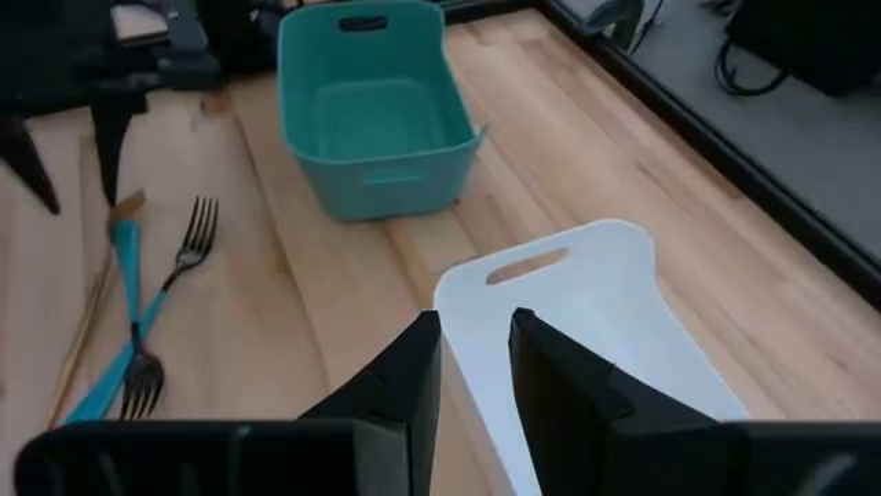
In the picture from the camera on the wrist, what's the up/down difference between the teal bin at column 380, row 137 and the gripper's direction line (cm)? Just the number. Count down as positive.
Answer: -0.7
Is the teal bin at column 380, row 137 positioned to the left or right of the gripper in this frame?
Answer: left
Give me the depth of the teal bin at column 380, row 137. Measure in cm. Just the number.
Answer: 41.8
